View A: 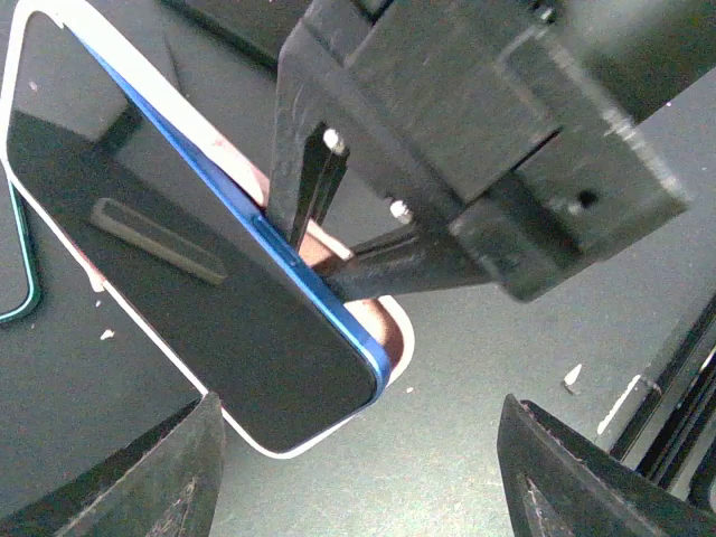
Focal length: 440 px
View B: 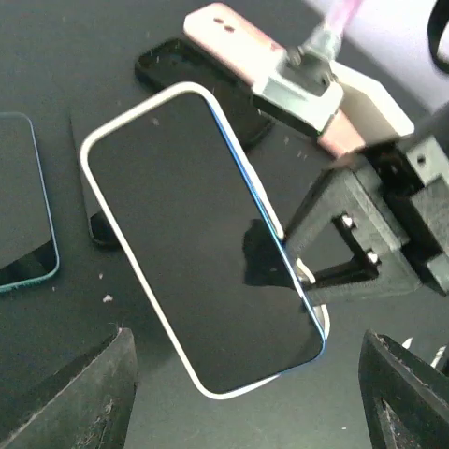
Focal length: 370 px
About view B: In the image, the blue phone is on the left.
